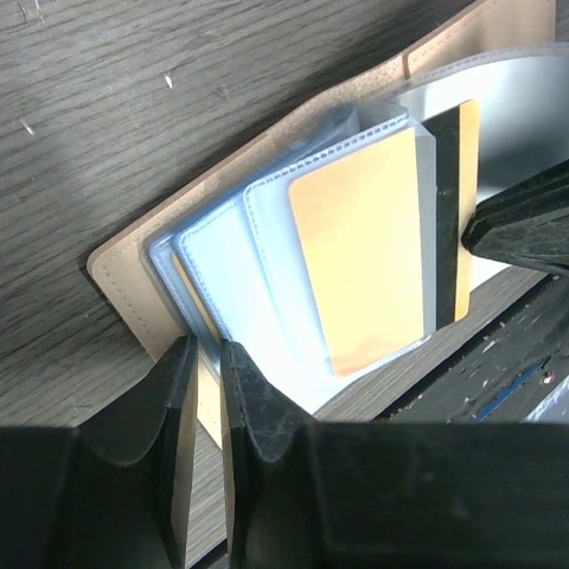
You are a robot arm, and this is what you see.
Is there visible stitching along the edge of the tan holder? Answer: Yes, a line of stitching runs along the edge of the tan holder.
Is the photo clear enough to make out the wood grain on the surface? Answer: Yes, the photo is clear enough that the wood grain can be seen.
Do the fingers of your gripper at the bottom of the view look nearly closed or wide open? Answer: Nearly closed.
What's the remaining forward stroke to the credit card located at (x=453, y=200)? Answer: 3.0 cm
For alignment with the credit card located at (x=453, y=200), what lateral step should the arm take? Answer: 7.1 cm right
